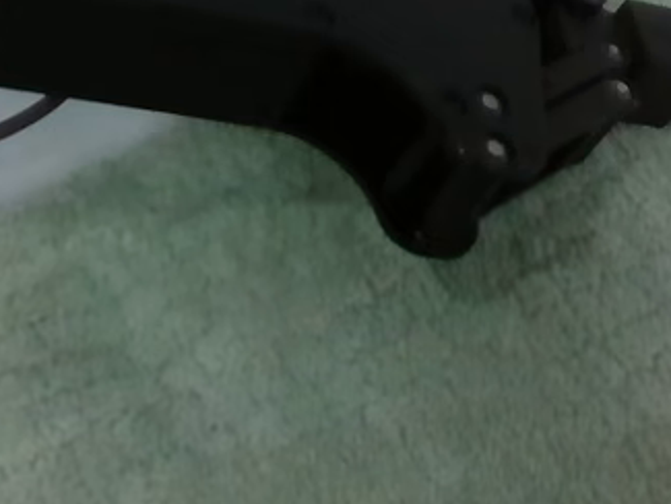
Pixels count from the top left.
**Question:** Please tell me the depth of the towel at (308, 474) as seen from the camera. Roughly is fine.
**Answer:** The distance between the camera and the towel at (308, 474) comes out to 8 inches.

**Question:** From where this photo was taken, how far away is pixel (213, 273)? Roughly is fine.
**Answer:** The depth of pixel (213, 273) is 9 inches.

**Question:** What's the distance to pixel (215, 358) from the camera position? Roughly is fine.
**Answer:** Pixel (215, 358) is at a depth of 9 inches.

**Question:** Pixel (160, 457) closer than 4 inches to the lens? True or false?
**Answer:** False.

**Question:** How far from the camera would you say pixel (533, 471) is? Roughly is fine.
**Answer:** From where the picture was taken, pixel (533, 471) is about 8 inches away.

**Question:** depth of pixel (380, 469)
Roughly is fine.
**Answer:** The distance from the camera to pixel (380, 469) is 8 inches.

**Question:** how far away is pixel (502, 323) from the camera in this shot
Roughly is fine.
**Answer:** In this image, the depth of pixel (502, 323) is roughly 9 inches.

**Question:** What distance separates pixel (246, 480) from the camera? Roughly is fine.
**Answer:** The estimated depth of pixel (246, 480) from the camera is 8 inches.

